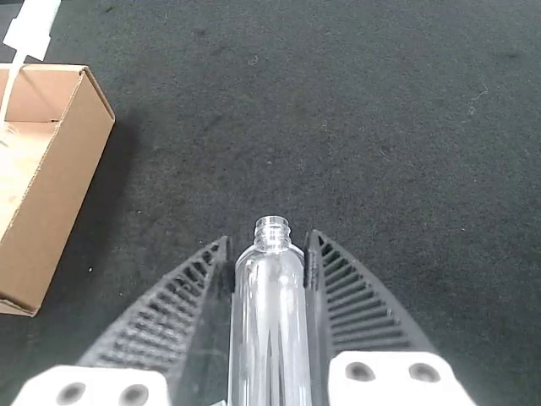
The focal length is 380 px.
Prompt: Which is farther out, the spot at pixel <527, 220> or the spot at pixel <101, 140>?
Response: The spot at pixel <101, 140>.

Prompt: Is it the box seen at <47, 157> or the spot at pixel <247, 288> that's closer to the camera?
Response: The spot at pixel <247, 288>.

Prompt: what depth is the spot at pixel <493, 283> at
Use inches.
Response: ~8.1 inches.

Prompt: Report the depth value at the spot at pixel <529, 96>. Use inches.
Response: ~10.6 inches.

Prompt: distance camera the spot at pixel <377, 96>
Use inches.
Response: ~11.4 inches.

Prompt: Please report the distance between the lens and the spot at pixel <414, 70>. Use inches.
Response: ~11.7 inches.

Prompt: Say how far the box seen at <47, 157> is from the spot at pixel <529, 96>. Use inches.
Response: ~12.6 inches.

